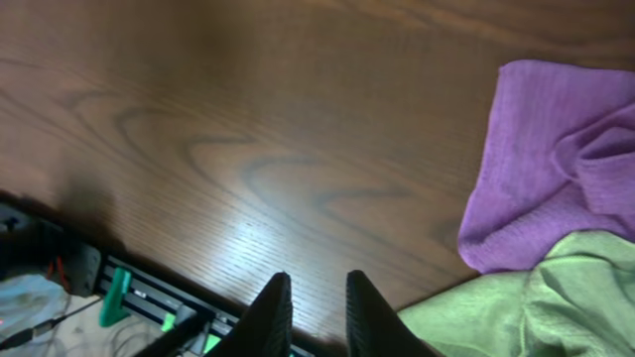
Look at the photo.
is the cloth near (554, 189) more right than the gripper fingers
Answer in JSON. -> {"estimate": true}
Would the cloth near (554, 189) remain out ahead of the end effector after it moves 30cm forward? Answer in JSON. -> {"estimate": false}
